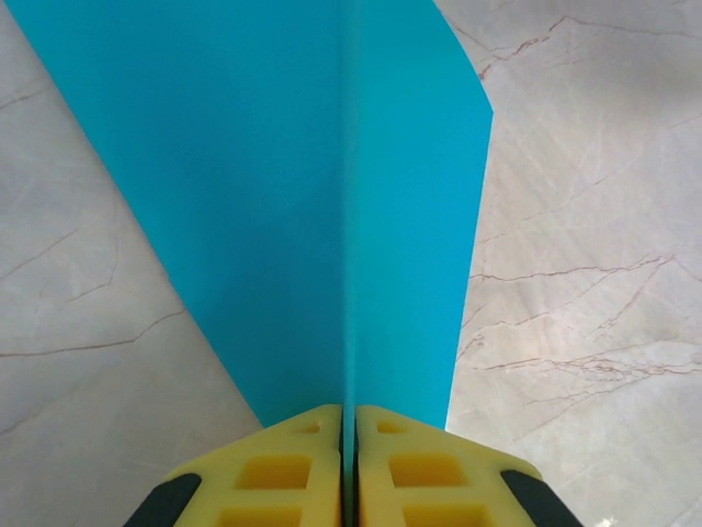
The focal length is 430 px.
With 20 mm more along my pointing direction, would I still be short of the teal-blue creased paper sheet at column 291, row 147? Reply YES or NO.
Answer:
YES
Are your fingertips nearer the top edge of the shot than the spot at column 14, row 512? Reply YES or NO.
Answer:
YES
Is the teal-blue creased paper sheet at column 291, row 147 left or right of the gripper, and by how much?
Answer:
Left: 13 mm
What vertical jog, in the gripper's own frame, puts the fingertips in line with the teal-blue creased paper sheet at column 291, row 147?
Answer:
Up: 53 mm
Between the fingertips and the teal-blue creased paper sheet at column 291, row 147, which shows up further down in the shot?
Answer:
The fingertips
